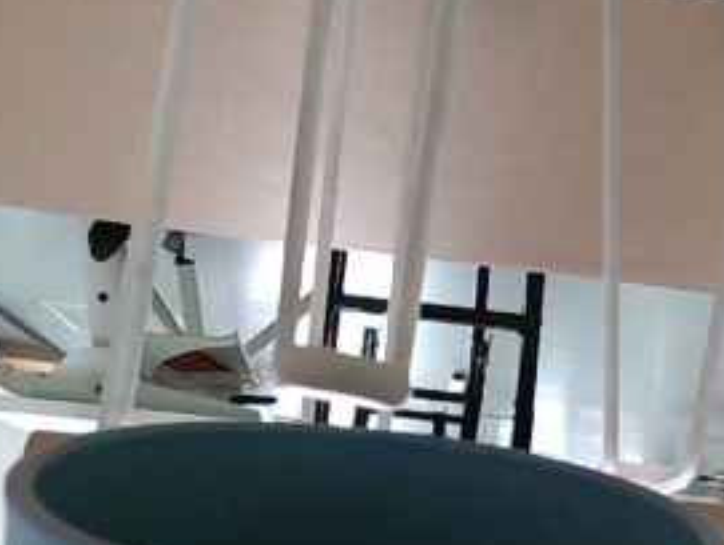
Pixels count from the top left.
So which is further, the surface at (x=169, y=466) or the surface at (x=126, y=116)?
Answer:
surface at (x=126, y=116)
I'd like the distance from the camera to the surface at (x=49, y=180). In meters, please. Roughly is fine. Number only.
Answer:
0.53
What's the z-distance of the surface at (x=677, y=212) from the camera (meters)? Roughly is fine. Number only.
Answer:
0.47
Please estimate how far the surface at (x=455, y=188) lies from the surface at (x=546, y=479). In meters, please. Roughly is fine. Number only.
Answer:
0.35
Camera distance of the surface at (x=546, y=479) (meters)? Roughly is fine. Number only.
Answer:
0.13
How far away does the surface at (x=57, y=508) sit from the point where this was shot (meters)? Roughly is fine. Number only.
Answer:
0.11
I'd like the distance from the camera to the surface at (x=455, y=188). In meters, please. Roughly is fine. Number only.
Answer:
0.47
